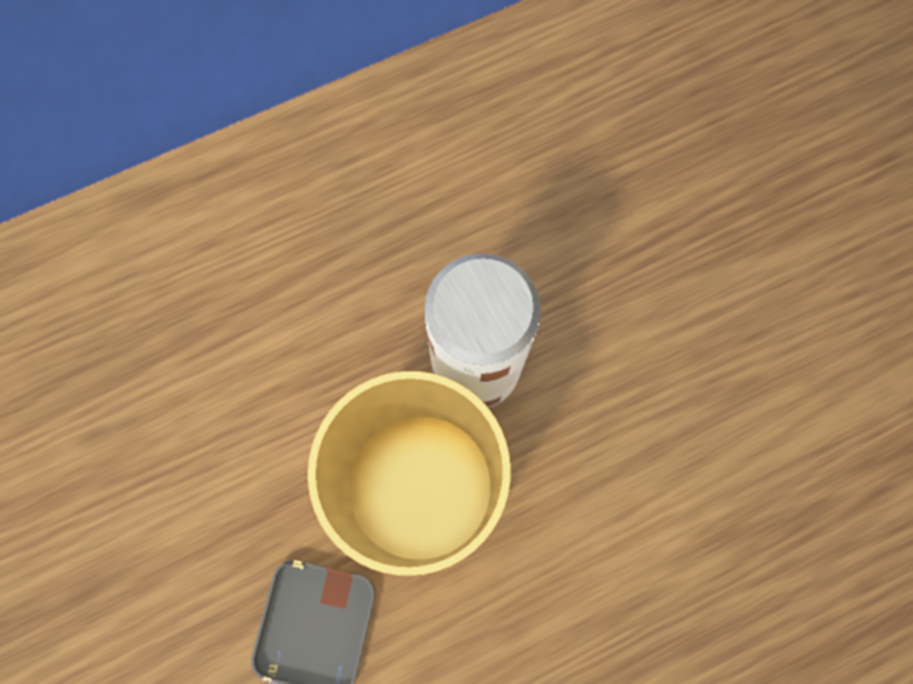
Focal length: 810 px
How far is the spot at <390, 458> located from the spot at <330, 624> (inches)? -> 4 inches.
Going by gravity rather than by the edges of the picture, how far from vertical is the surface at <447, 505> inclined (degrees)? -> 90°.
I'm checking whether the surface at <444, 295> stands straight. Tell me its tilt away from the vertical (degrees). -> 89°.
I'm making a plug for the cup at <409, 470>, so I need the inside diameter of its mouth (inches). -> 3 inches.
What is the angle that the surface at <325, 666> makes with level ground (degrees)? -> 0°.
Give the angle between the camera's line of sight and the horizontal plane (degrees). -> 76°.
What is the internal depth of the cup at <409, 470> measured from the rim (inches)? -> 4 inches.
